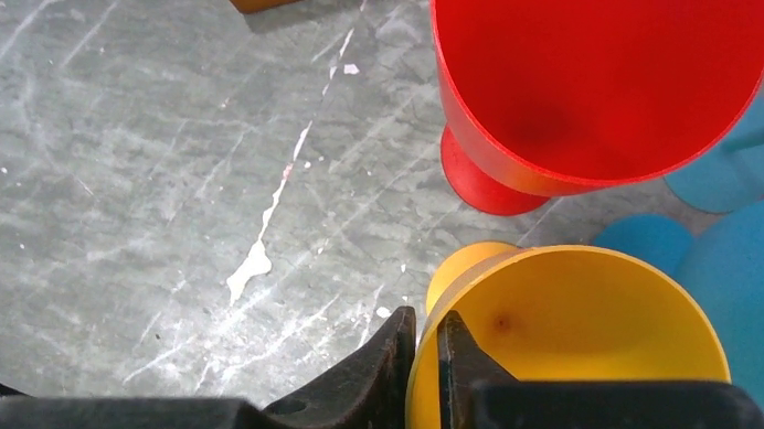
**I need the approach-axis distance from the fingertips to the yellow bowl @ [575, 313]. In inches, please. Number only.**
0.5

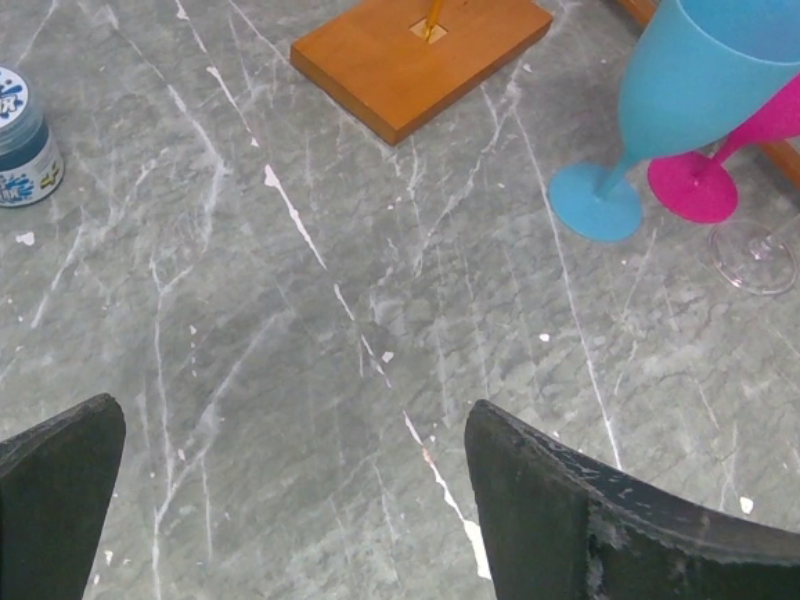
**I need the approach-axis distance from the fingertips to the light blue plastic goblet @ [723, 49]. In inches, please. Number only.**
9.0

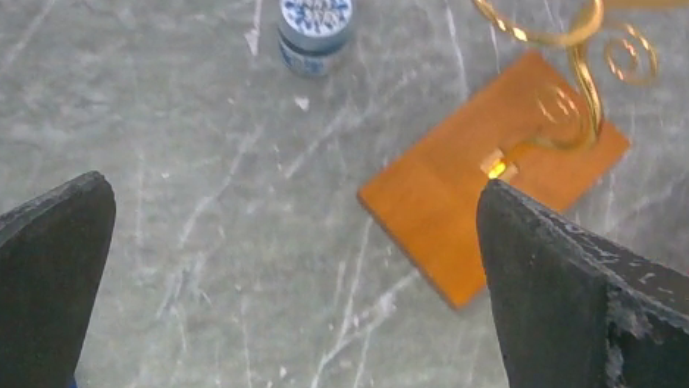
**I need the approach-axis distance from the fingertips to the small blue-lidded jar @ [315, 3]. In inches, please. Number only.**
12.4

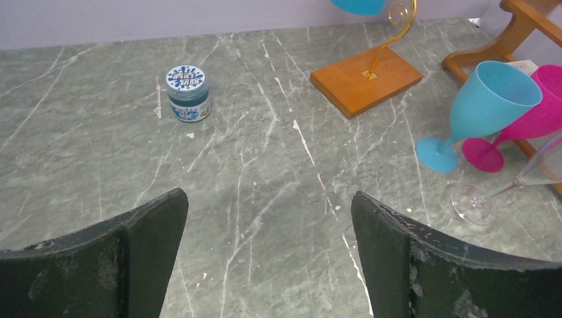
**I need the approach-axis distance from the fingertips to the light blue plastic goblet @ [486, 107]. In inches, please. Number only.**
8.1

